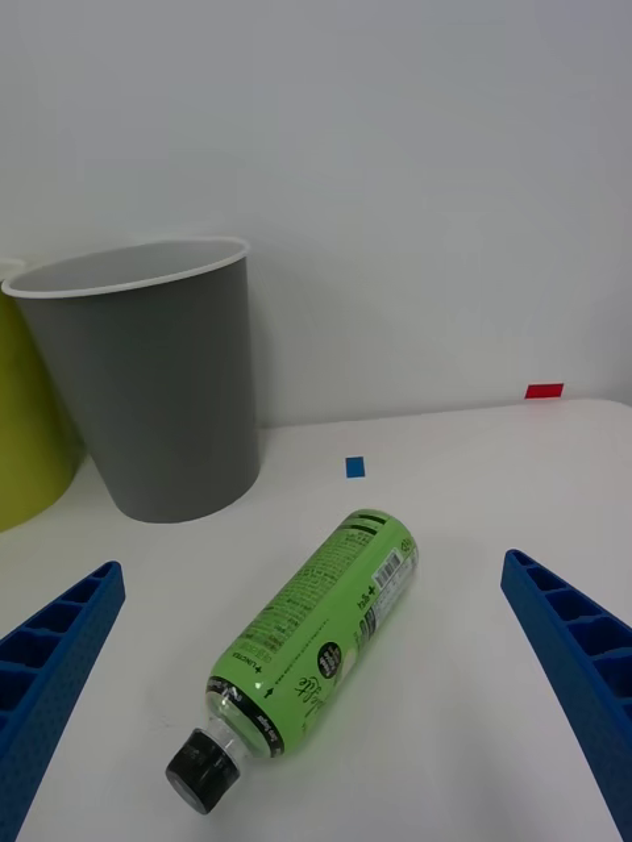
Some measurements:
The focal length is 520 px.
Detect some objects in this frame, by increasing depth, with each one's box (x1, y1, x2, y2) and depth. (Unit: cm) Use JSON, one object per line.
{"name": "green bottle", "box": [166, 509, 417, 813], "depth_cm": 26.6}
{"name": "gray trash bin", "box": [3, 238, 259, 522], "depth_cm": 39.1}
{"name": "yellow-green trash bin", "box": [0, 292, 80, 532], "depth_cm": 51.7}

